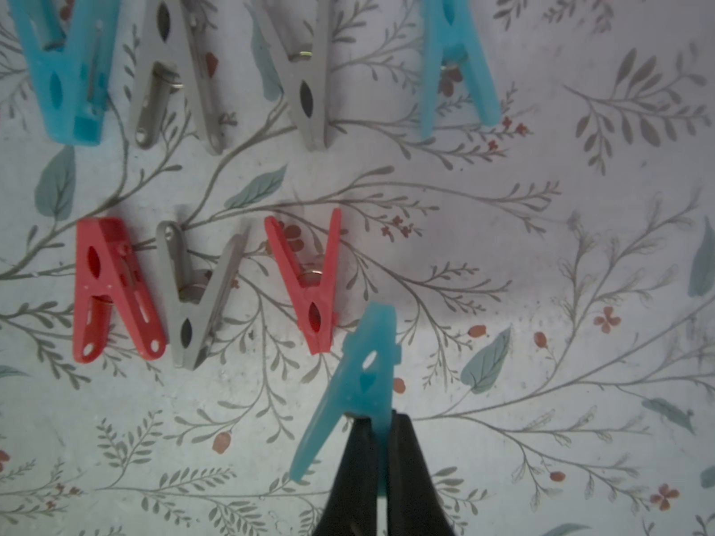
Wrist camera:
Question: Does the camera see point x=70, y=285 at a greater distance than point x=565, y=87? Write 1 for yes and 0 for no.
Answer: 1

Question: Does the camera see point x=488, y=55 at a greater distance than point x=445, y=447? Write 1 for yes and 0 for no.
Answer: 0

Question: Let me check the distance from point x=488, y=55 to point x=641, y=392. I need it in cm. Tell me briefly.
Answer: Close to 16.6 cm.

